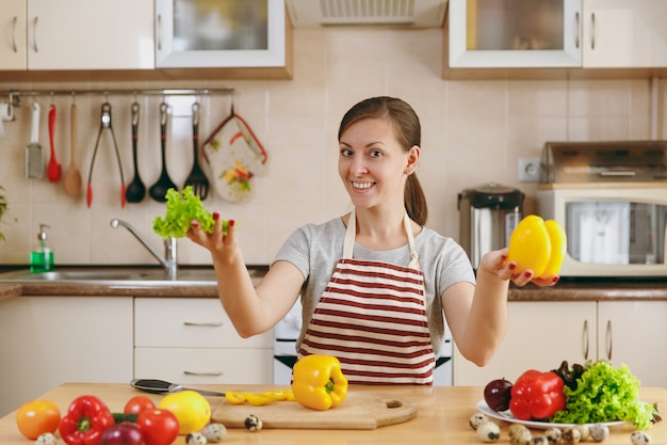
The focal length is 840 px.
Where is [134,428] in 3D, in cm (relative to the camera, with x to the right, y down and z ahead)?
(-26, 27, 111)

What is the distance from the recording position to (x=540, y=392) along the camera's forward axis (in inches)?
50.2

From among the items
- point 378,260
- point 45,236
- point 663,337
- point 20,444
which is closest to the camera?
point 20,444

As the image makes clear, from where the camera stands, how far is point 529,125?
337 cm

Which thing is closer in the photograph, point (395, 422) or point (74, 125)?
point (395, 422)

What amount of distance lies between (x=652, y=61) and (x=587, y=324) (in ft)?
3.23

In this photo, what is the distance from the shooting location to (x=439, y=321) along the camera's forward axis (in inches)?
72.6

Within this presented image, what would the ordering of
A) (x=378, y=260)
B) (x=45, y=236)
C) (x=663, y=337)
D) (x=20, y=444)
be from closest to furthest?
(x=20, y=444)
(x=378, y=260)
(x=663, y=337)
(x=45, y=236)

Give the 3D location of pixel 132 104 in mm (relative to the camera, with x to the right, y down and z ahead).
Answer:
(-811, -478, 3414)

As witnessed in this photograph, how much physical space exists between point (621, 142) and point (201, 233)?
2.17 metres

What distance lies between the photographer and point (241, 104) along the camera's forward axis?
11.2 ft

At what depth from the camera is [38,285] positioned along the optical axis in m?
2.80

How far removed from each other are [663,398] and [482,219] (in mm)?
1598

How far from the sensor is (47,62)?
3098mm

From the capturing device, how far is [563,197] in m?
2.97

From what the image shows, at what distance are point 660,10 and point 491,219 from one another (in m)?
0.95

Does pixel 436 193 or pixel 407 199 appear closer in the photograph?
pixel 407 199

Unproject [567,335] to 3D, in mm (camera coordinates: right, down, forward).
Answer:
(770, 372, 2781)

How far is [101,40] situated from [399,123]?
5.42ft

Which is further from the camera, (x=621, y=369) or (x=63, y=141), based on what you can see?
(x=63, y=141)

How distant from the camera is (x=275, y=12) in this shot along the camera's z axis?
306 centimetres

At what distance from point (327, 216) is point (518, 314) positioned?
94cm

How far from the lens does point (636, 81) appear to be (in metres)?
3.35
